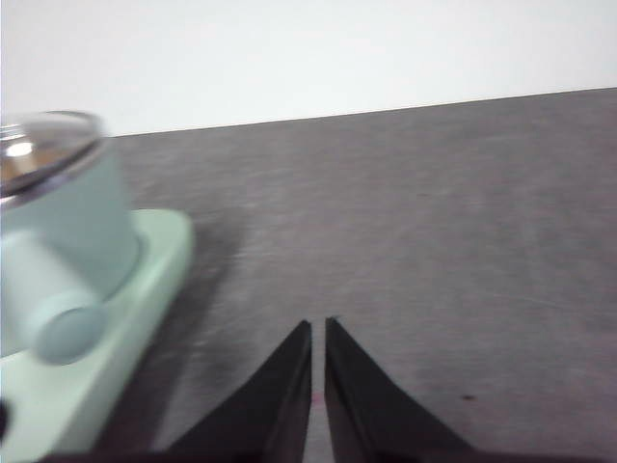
<question>Range to the spot at x=35, y=170?</question>
<answer>Estimated at 8.8 inches.</answer>
<question>Range to the spot at x=263, y=321?</question>
<answer>Estimated at 12.6 inches.</answer>
<question>Range to the spot at x=278, y=40?</question>
<answer>Estimated at 25.3 inches.</answer>
<question>Range to the spot at x=549, y=199?</question>
<answer>Estimated at 16.4 inches.</answer>
<question>Range to the spot at x=463, y=120?</question>
<answer>Estimated at 24.3 inches.</answer>
